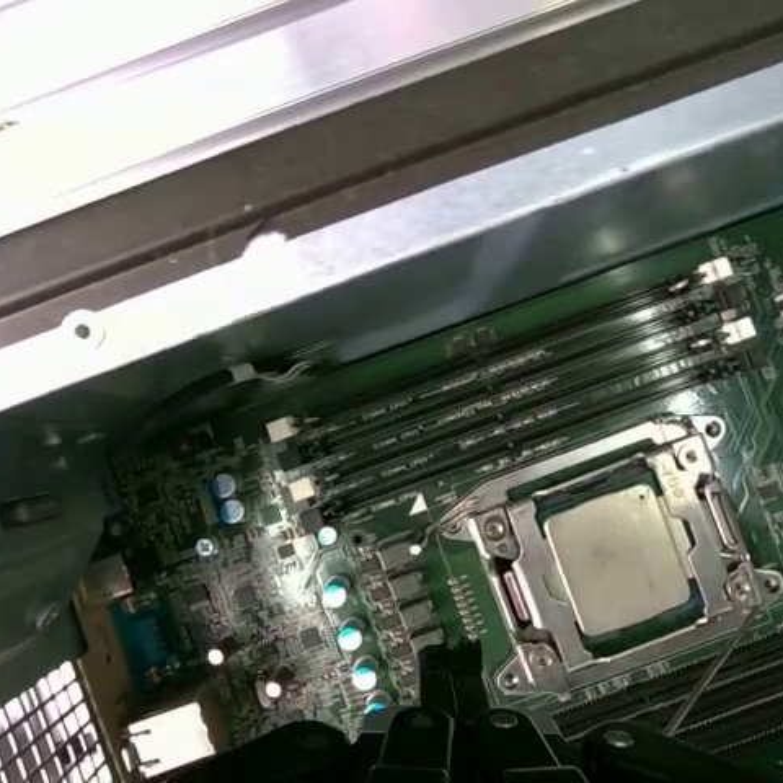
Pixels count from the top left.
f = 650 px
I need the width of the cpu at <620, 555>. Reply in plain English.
My estimate is 4.3 centimetres.
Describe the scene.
The inside of a computer case is seen from above, with a green circuit board holding a processor in a metal socket frame and a row of long dark memory slots. Small capacitors and other components sit to the left, near some ports and a metal grille. Bright metal edges of the case cross the top, and black gripper parts show at the bottom.
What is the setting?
Inside an open computer case
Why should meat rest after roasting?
Resting helps the meat keep its juices when it is cut.
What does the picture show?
It shows the inside of an open computer, with a processor and memory slots on a green motherboard and a black gripper at the bottom edge.
